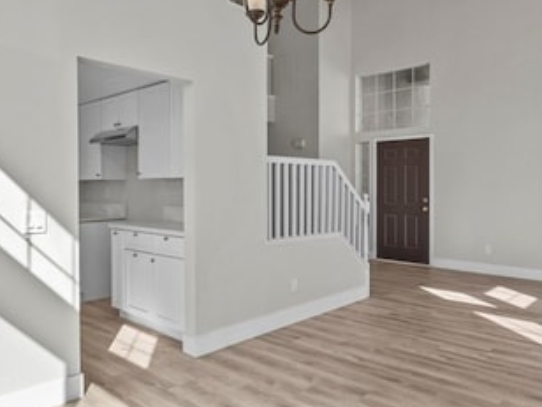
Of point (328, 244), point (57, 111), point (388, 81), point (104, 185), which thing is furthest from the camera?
point (388, 81)

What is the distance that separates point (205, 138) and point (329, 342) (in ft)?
6.04

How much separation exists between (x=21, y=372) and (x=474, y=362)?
9.50 feet

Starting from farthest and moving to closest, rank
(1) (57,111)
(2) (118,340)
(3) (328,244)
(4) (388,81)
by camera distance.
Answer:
(4) (388,81)
(3) (328,244)
(2) (118,340)
(1) (57,111)

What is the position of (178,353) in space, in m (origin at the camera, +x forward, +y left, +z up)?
(3.53, 0.69, -1.09)

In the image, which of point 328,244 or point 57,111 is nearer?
point 57,111

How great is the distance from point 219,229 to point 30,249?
1.42 metres

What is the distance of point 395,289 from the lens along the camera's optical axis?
579 centimetres

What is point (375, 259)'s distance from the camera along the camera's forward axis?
8.04m

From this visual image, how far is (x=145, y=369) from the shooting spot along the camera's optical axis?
3.21 meters

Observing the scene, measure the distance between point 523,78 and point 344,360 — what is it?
4.98 metres

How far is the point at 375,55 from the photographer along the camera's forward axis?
799cm

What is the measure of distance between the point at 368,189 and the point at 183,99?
17.4 ft

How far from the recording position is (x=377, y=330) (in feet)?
13.7

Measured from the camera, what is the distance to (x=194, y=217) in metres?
3.45

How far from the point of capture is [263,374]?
3.16m

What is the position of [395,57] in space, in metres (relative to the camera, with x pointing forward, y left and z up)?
(7.77, -1.97, 2.36)

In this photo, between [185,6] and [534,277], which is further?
[534,277]

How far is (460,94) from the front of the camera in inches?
278

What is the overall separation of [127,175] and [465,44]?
5.08 m

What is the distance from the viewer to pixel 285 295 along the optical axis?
4.23 meters

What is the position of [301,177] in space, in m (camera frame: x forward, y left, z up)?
(4.44, -0.27, 0.25)

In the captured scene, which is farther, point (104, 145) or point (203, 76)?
point (104, 145)
